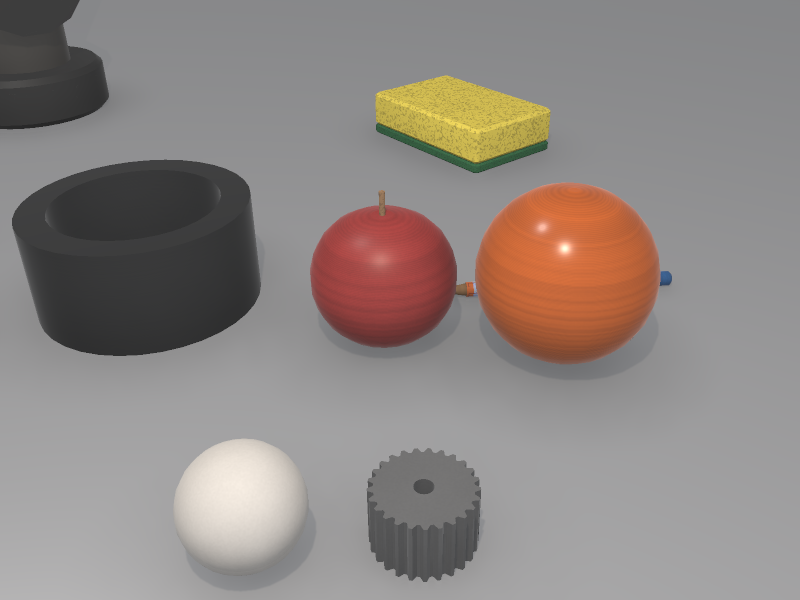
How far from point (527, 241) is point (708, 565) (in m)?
0.12

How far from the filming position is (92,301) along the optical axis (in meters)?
0.33

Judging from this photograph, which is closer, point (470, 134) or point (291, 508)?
point (291, 508)

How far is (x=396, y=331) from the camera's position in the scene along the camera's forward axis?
0.33m

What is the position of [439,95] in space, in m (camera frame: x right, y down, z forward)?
(0.027, -0.140, 0.560)

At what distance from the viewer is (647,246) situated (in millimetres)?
305

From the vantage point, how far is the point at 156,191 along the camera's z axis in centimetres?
40.4

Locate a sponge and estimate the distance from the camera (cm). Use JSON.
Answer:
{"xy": [462, 122], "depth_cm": 51.2}

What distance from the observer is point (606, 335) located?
0.30 meters

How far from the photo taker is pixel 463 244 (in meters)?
0.43

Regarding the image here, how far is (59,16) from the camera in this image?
58.0cm

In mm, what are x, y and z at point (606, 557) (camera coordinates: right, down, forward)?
(64, 80, 252)

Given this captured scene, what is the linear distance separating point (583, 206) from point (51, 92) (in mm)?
444

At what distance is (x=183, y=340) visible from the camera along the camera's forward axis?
0.35 meters

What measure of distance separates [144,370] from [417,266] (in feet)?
0.40

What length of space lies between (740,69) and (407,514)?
0.61 meters

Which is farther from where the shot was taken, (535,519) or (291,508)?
(535,519)

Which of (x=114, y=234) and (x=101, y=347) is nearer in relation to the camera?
(x=101, y=347)
